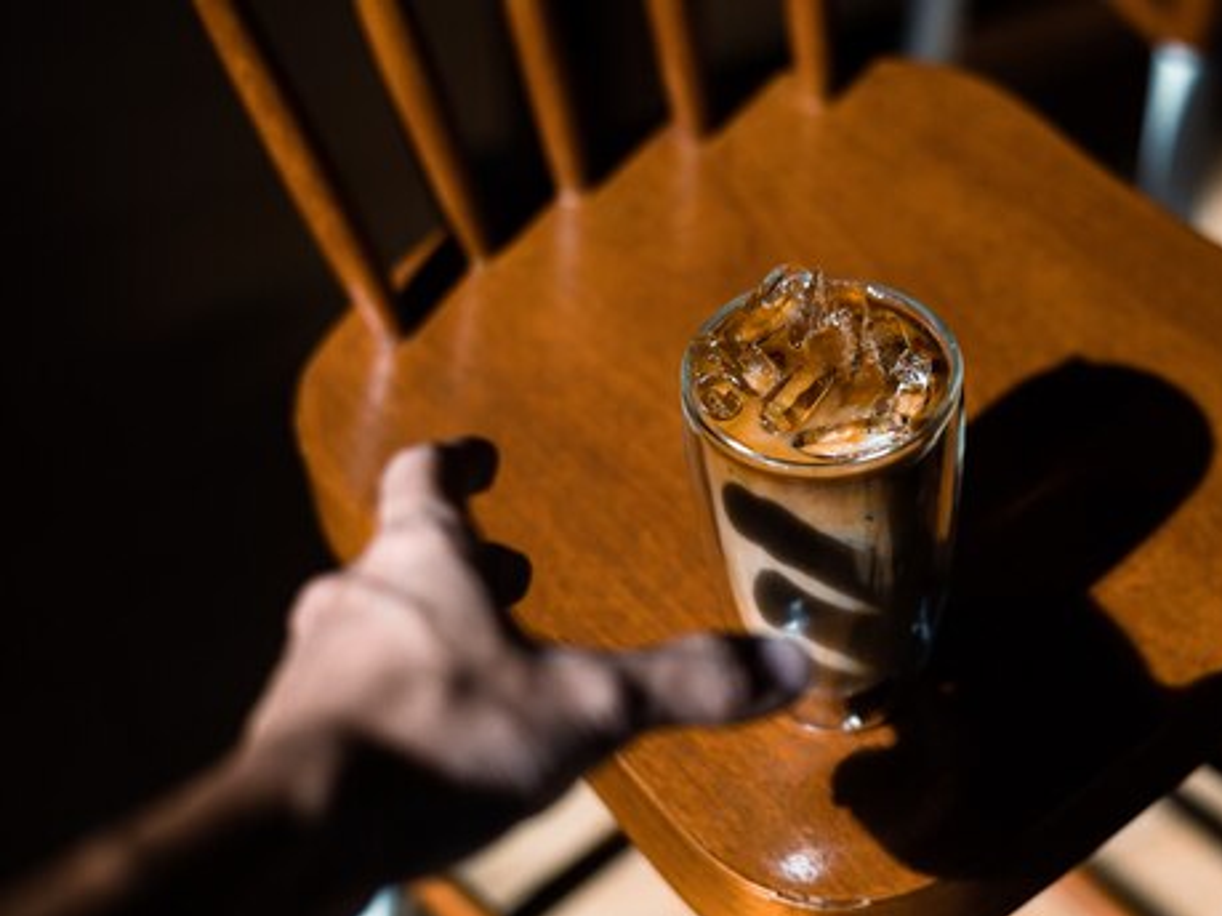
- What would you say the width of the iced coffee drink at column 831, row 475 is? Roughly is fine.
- My estimate is 3 inches.
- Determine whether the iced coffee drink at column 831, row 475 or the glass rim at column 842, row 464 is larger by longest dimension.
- The iced coffee drink comes out bigger.
